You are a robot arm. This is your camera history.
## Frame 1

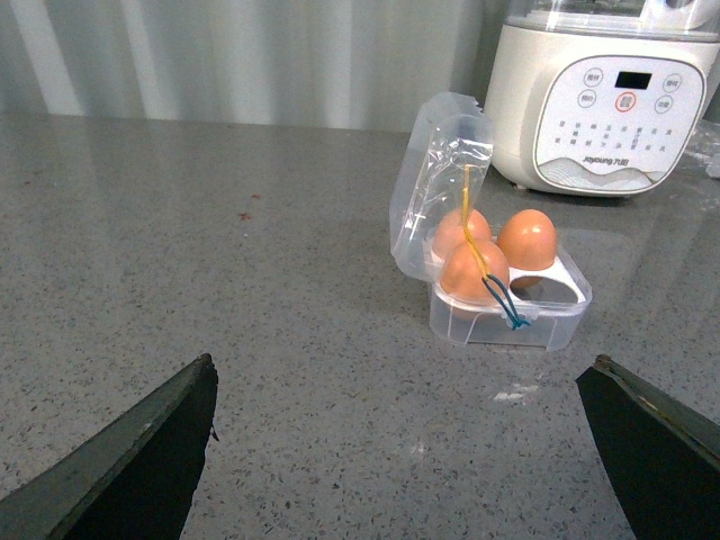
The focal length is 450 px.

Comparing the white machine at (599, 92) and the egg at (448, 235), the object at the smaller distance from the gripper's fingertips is the egg.
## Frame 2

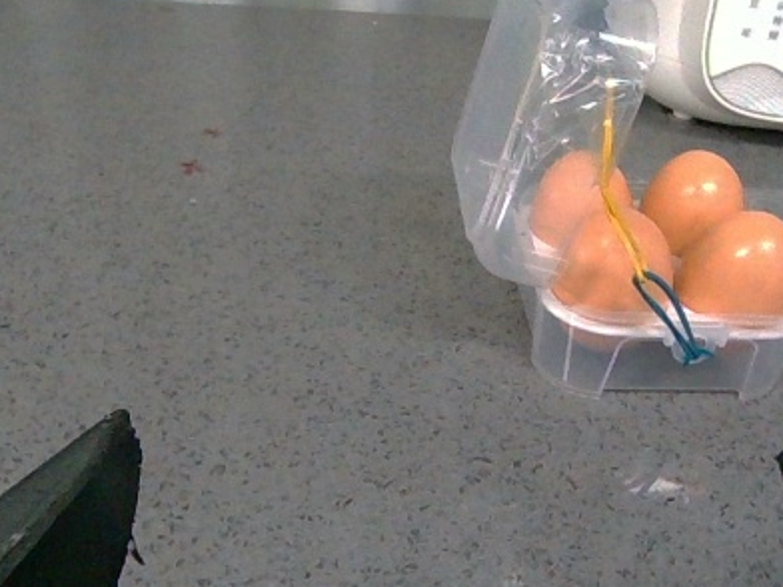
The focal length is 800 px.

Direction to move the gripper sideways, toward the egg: right.
